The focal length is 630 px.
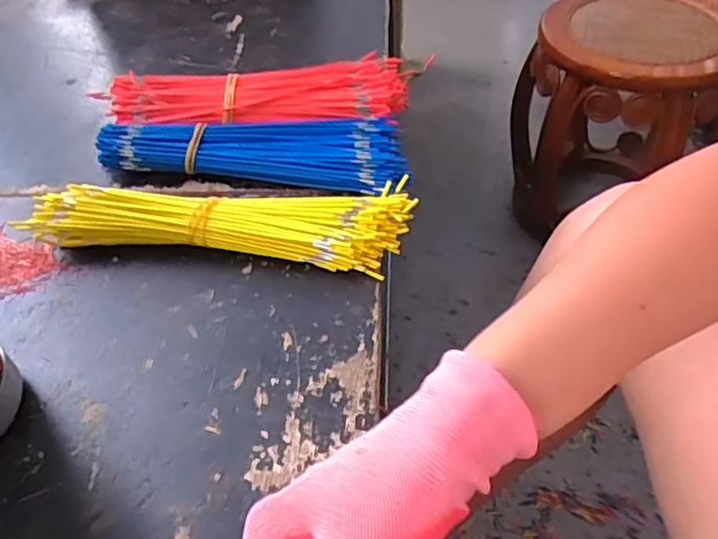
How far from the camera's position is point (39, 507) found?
32.7 centimetres

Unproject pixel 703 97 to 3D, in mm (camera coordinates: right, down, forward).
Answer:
(505, -251, 919)

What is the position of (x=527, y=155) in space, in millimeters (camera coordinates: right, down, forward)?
(316, -213, 1178)

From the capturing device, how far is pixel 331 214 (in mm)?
429

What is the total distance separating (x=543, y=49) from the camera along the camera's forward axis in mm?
1007

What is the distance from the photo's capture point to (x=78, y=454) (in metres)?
0.348

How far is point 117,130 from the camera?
1.664ft

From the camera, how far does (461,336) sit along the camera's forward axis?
107.4 centimetres

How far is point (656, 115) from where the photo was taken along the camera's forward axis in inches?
36.82

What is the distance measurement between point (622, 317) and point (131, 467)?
10.32 inches

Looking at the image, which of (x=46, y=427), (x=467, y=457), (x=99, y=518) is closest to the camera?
(x=467, y=457)

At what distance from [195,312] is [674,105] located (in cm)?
81.4

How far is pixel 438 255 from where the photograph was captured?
1.174m

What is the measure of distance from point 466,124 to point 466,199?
0.927 ft

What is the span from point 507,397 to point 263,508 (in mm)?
103

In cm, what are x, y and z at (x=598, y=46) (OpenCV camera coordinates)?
(35.0, -32.5, 91.7)

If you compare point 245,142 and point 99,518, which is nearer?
point 99,518

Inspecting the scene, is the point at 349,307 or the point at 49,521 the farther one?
the point at 349,307

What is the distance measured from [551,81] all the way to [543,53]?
0.160 feet

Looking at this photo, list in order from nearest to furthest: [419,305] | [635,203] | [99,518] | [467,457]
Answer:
1. [467,457]
2. [635,203]
3. [99,518]
4. [419,305]

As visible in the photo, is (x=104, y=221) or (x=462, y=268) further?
(x=462, y=268)

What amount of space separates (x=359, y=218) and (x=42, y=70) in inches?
17.13

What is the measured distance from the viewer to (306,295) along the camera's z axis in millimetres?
410
